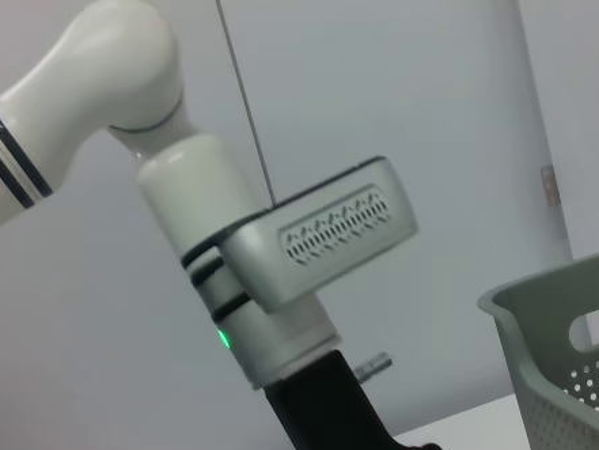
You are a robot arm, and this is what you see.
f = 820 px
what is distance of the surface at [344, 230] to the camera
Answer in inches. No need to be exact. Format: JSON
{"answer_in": 17}
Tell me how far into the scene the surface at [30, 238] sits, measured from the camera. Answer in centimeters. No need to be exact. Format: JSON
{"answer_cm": 80}
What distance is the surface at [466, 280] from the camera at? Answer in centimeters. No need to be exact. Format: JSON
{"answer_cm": 89}
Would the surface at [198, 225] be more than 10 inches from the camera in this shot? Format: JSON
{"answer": true}
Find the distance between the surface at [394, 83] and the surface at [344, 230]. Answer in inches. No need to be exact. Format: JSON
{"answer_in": 17}
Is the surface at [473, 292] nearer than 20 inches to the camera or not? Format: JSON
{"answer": false}
